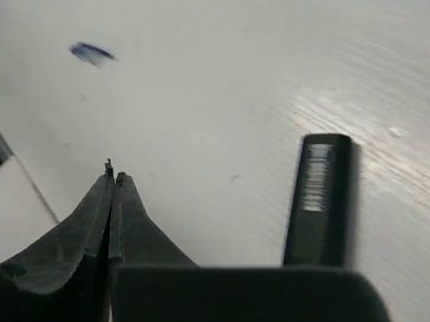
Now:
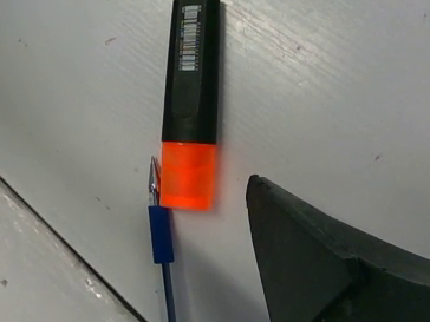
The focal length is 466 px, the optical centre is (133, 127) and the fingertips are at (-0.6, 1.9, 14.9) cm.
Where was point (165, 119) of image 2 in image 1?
[286, 259]
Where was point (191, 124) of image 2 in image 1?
[315, 269]
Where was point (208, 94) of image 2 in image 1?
[334, 238]
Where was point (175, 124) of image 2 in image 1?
[296, 268]
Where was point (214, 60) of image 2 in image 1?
[343, 202]
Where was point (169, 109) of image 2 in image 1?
[290, 251]
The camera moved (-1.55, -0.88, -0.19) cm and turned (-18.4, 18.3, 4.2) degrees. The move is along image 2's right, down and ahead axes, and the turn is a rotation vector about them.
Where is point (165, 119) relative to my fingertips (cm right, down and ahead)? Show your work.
In image 1: (286, 259)
Lens distortion: small
Corrected for the turn = (286, 259) rotated by (18.4, -18.3, -4.2) degrees = (132, 97)
Parallax in x = 132 − 165 = -33 px
Pixels from centre = 132 − 133 = -1 px
Depth = (focal length × move right − pixels from centre × move ahead) ÷ parallax = (466 × (-1.55) − (-1) × (-0.19)) ÷ (-33) = (-722.3 − 0.19) ÷ (-33) = -722.49 ÷ (-33) = 21.9 cm
Right of the camera = (x − centre x) × depth ÷ focal length = (165 − 133) × 21.9 ÷ 466 = 1.5 cm
Down from the camera = (y − centre y) × depth ÷ focal length = (119 − 127) × 21.9 ÷ 466 = -0.4 cm
Offset = (right, down, depth) − fingertips = (1.5, -0.4, 21.9) − (-0.6, 1.9, 14.9) = (2.1, -2.3, 7.0) cm
Would the fingertips close on that exact spot? no
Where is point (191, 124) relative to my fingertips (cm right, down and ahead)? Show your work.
In image 1: (315, 269)
Lens distortion: small
Corrected for the turn = (315, 269) rotated by (18.4, -18.3, -4.2) degrees = (157, 103)
Parallax in x = 157 − 191 = -34 px
Pixels from centre = 157 − 133 = 24 px
Depth = (focal length × move right − pixels from centre × move ahead) ÷ parallax = (466 × (-1.55) − 24 × (-0.19)) ÷ (-34) = (-722.3 − (-4.56)) ÷ (-34) = -717.74 ÷ (-34) = 21.1 cm
Right of the camera = (x − centre x) × depth ÷ focal length = (191 − 133) × 21.1 ÷ 466 = 2.6 cm
Down from the camera = (y − centre y) × depth ÷ focal length = (124 − 127) × 21.1 ÷ 466 = -0.1 cm
Offset = (right, down, depth) − fingertips = (2.6, -0.1, 21.1) − (-0.6, 1.9, 14.9) = (3.2, -2.0, 6.2) cm
Would the fingertips close on that exact spot? no
